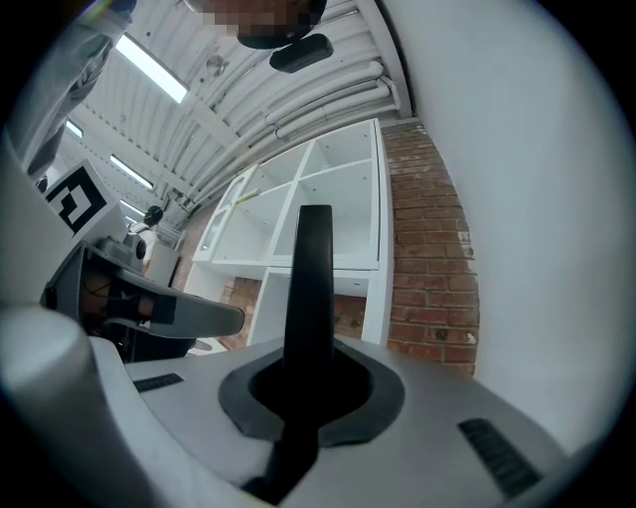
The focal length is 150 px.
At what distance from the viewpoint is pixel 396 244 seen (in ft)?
1.85

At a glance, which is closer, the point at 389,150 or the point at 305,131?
the point at 389,150

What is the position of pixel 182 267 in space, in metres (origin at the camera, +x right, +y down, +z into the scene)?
(-2.105, 0.161, 1.861)

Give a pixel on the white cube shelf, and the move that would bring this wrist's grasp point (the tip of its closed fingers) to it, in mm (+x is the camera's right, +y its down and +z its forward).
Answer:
(329,189), offset (48, -296, 401)

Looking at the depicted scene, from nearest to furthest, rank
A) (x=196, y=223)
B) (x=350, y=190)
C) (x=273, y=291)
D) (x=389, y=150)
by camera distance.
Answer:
(x=273, y=291), (x=350, y=190), (x=389, y=150), (x=196, y=223)

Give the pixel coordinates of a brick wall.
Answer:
(427, 257)

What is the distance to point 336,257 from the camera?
0.30 m

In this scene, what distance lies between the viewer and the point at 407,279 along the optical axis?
49.6cm

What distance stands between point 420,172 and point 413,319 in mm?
720

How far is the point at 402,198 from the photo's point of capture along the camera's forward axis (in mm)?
628

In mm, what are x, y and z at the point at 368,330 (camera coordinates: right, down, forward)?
(81, 119, 221)

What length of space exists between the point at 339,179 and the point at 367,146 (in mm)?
317

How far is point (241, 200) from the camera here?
2.225 feet

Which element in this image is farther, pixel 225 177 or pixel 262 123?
pixel 225 177

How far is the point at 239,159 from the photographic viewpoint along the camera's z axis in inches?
56.27

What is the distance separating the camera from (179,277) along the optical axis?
1.80 meters

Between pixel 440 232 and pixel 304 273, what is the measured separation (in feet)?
2.12

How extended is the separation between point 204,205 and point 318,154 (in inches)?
117.10

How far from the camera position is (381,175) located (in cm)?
33.5
